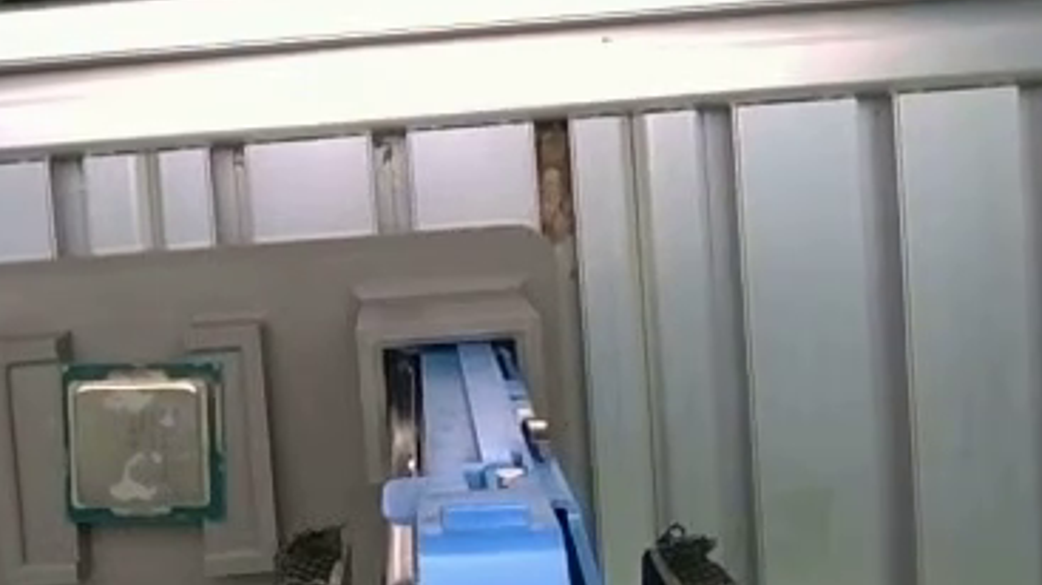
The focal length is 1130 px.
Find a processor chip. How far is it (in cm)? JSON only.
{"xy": [140, 418], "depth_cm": 25.8}
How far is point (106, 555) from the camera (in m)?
0.271
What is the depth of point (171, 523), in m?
0.263
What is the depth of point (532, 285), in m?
0.270
